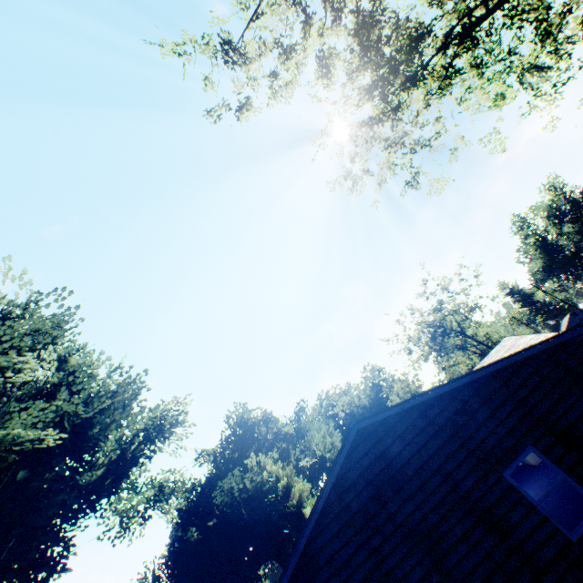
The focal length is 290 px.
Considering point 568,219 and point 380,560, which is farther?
point 568,219

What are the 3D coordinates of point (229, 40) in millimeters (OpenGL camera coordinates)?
(-2167, 8717, -10125)

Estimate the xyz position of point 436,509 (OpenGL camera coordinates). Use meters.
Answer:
(3.76, -5.64, -7.54)

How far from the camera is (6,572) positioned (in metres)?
18.8

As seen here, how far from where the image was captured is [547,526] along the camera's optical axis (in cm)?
664

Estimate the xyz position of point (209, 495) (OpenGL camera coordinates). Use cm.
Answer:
(-1263, -3154, -4516)

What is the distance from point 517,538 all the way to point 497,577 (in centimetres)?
96

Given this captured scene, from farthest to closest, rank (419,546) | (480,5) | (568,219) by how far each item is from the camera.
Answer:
(568,219) > (480,5) > (419,546)

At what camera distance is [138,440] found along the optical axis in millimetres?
28734

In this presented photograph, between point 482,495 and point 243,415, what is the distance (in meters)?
47.3

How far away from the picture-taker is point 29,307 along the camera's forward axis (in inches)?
857

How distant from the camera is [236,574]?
32.3 meters

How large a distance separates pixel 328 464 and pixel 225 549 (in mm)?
17980

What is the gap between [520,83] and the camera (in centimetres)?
1223

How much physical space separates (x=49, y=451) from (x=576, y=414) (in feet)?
106

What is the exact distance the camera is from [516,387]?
7.98 m

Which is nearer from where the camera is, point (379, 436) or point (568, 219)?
point (379, 436)

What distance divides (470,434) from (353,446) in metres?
3.25

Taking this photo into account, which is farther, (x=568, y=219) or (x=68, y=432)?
(x=568, y=219)

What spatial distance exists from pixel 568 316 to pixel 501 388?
81.0 metres

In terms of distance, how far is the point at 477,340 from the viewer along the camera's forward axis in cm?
4519

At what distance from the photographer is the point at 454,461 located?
7824mm

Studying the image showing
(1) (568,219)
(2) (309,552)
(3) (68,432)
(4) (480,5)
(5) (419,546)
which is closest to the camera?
(5) (419,546)
